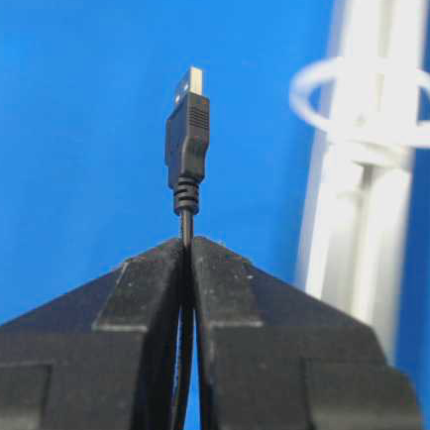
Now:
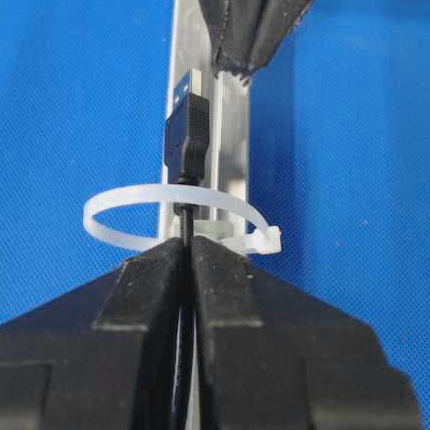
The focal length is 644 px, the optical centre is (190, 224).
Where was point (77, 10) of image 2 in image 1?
out of view
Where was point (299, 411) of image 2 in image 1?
on the gripper
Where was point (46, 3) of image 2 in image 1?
out of view
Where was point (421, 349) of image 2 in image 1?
out of view
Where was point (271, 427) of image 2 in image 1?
on the gripper
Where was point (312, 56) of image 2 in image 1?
out of view
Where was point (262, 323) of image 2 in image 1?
on the gripper
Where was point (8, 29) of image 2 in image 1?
out of view
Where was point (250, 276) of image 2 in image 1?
on the gripper
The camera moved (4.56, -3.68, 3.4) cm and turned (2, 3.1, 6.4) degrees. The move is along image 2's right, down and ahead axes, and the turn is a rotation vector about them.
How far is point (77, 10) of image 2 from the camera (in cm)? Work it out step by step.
Same point in image 1: out of view, so can't triangulate
Depth by eye ≈ 27.2 cm
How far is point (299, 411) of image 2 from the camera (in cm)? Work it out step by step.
Same point in image 1: it moves with the camera, so can't triangulate
Depth by eye ≈ 7.8 cm
